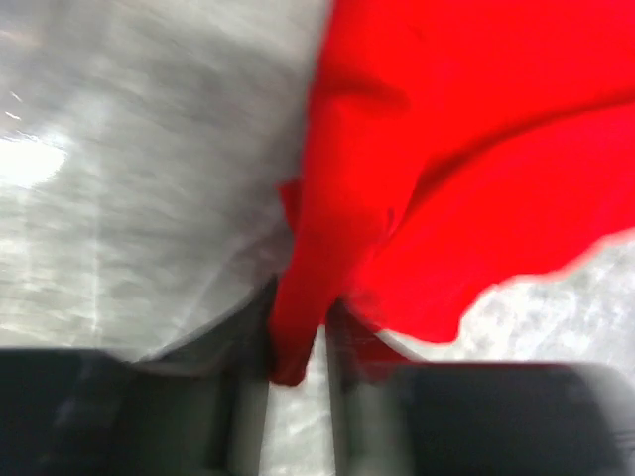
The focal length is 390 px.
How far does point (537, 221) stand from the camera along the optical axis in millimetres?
243

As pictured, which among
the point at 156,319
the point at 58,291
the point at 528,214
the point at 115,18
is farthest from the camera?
the point at 528,214

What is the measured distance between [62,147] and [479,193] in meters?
0.196

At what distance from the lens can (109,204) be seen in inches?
5.87

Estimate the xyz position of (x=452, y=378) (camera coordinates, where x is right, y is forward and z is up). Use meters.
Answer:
(0.012, 0.033, -0.012)

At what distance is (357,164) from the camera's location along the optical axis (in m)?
0.169

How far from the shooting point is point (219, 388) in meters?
0.068

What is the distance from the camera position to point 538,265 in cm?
27.0

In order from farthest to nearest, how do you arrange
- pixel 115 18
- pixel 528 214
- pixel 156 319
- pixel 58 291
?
1. pixel 528 214
2. pixel 156 319
3. pixel 58 291
4. pixel 115 18

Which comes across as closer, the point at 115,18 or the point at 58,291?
the point at 115,18

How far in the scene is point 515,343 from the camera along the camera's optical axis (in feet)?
1.054

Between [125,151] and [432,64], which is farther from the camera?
[432,64]

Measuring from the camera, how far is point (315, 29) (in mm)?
151

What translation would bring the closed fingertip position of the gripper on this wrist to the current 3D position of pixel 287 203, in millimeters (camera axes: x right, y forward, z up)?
(-7, 27, 34)

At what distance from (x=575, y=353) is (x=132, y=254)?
16.15 inches

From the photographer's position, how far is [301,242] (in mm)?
167

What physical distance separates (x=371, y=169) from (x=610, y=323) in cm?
35.7

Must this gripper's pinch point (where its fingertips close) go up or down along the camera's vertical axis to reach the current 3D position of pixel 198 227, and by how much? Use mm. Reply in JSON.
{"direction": "up", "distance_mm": 23}

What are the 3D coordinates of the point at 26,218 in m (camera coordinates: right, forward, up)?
(-0.106, 0.140, 0.008)

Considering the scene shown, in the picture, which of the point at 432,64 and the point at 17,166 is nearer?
the point at 17,166

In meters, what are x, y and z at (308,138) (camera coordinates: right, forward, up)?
(-0.003, 0.166, 0.044)

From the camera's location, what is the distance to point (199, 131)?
0.150 metres

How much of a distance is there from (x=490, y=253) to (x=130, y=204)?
20.3 cm

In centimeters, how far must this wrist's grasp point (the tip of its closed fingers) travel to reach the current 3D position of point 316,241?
2.6

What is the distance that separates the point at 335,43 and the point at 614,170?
0.658 feet

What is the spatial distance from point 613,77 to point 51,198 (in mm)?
281

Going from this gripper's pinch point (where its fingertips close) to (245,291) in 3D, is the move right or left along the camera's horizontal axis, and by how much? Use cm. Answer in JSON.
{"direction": "left", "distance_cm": 2.9}
